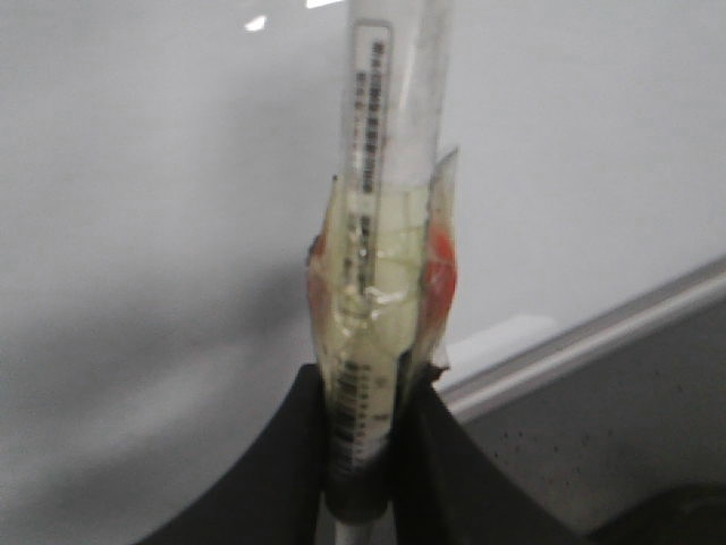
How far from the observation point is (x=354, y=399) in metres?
0.095

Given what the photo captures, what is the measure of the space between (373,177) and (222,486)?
46 millimetres

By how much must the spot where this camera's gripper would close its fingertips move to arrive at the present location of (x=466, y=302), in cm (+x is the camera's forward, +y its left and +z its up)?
(7.9, -3.6, 1.5)

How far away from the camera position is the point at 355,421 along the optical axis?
0.318ft

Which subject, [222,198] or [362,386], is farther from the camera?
[222,198]

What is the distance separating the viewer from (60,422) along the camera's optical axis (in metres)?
0.174

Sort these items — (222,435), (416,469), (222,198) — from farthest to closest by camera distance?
1. (222,435)
2. (222,198)
3. (416,469)

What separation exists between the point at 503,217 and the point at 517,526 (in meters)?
0.128

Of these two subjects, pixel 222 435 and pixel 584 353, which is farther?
pixel 584 353

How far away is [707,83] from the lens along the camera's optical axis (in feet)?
0.587

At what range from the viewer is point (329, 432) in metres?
0.097

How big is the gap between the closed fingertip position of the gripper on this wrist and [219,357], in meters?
0.077

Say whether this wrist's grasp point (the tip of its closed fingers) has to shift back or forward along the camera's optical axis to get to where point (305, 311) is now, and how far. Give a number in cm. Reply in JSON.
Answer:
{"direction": "forward", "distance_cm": 6.2}

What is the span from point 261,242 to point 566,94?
100mm

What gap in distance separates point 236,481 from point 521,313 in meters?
0.151

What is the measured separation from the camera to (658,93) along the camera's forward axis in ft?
0.577

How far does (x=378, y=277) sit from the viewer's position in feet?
0.286

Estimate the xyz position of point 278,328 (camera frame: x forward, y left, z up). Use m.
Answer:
(0.179, 0.027, -0.025)

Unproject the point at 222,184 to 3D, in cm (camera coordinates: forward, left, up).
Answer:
(15.1, 3.8, 1.8)

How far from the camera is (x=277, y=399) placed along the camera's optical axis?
0.192m

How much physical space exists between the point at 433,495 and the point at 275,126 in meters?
0.105

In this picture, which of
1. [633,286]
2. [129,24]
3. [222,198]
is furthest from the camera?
[633,286]

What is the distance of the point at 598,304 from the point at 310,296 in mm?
150

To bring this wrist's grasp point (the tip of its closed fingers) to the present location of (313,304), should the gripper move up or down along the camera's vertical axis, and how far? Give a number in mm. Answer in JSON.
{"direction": "up", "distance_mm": 23}

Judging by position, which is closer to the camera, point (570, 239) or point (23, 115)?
point (23, 115)

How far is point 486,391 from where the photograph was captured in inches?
8.32

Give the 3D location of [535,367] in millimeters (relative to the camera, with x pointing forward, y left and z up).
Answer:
(212, -65, -44)
